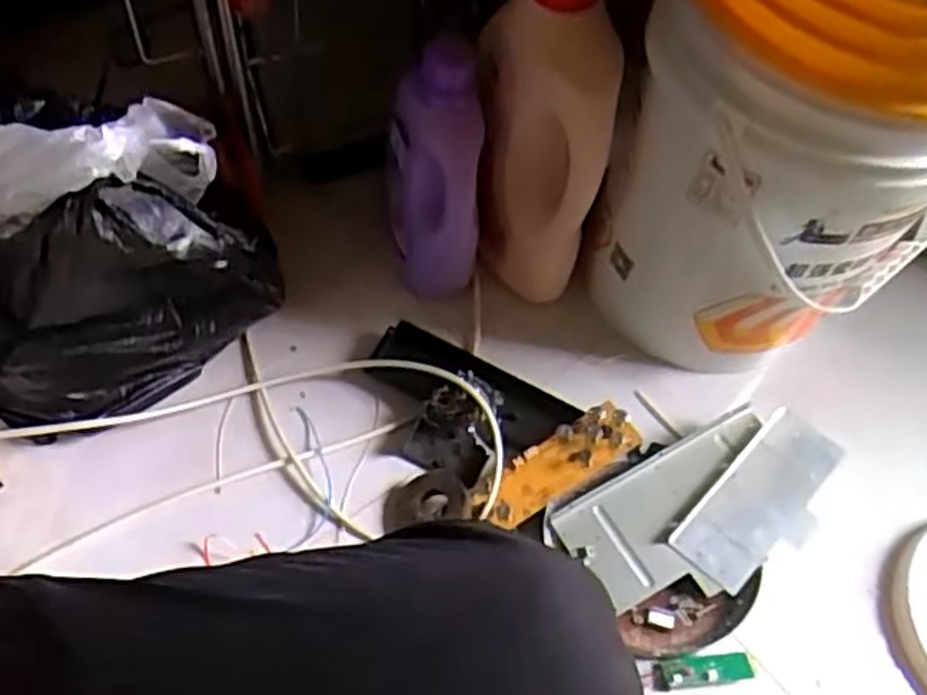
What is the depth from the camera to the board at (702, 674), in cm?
76.8
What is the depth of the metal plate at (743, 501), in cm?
82.2
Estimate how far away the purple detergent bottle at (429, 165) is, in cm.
87.4
